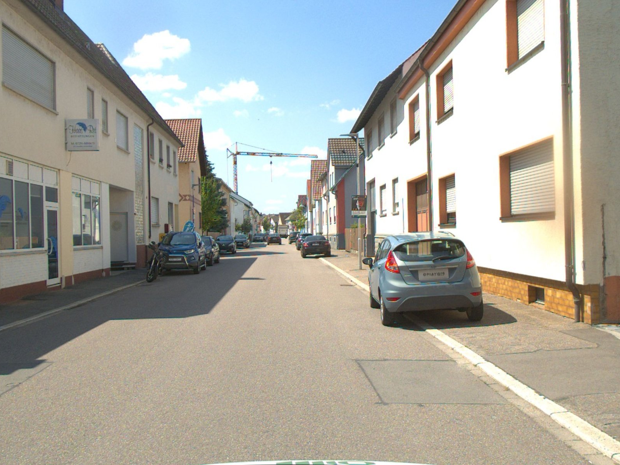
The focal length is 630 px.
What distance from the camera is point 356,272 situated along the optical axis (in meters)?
23.3

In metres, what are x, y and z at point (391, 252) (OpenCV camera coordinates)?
(1.37, 0.33, 10.50)

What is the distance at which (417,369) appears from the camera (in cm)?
717

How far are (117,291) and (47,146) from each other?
14.1ft

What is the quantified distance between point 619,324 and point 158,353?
21.4 feet

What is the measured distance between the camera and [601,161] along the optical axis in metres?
9.43

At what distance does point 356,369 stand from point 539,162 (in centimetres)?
638

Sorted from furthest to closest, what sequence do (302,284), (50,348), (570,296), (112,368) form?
(302,284) > (570,296) > (50,348) > (112,368)

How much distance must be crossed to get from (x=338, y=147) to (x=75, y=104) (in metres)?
37.4

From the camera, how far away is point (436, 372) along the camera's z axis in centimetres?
703

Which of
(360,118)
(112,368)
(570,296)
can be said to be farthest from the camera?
(360,118)

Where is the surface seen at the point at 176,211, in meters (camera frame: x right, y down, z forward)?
(-8.53, -1.27, 39.69)

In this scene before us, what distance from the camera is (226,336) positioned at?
30.4ft

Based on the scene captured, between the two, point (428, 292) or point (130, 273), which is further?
point (130, 273)

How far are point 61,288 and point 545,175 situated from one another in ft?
44.3

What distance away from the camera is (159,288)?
1885 centimetres

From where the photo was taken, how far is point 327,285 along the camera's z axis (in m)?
18.9

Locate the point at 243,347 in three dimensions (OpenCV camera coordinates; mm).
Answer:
(-890, 1463, 8319)

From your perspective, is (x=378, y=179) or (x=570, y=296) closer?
(x=570, y=296)

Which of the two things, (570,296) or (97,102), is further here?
(97,102)

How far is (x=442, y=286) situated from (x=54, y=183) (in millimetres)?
12416

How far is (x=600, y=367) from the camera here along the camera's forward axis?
22.4 ft

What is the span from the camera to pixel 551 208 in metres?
11.1
